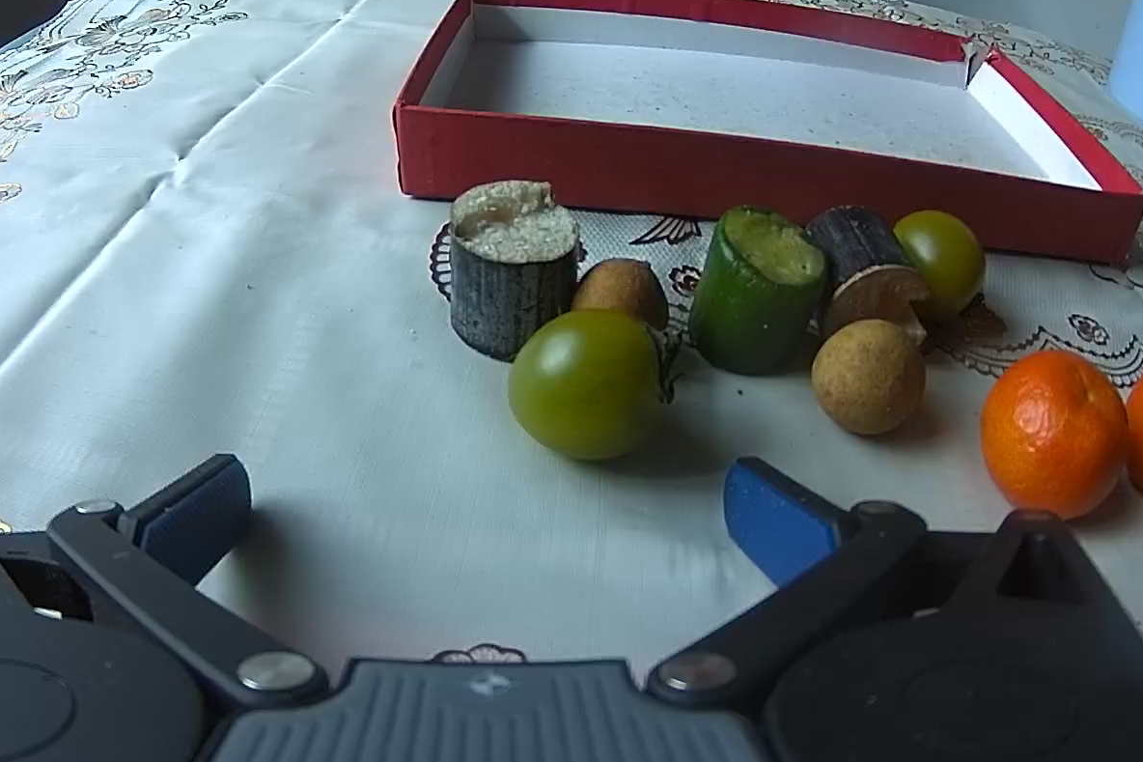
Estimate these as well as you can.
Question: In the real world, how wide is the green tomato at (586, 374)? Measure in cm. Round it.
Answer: Maybe 3cm.

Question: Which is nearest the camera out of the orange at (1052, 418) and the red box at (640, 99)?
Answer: The orange is closer to the camera.

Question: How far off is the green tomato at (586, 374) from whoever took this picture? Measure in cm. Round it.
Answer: I'd say 15cm.

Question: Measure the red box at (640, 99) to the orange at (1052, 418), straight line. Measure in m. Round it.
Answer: Best guess: 0.23m.

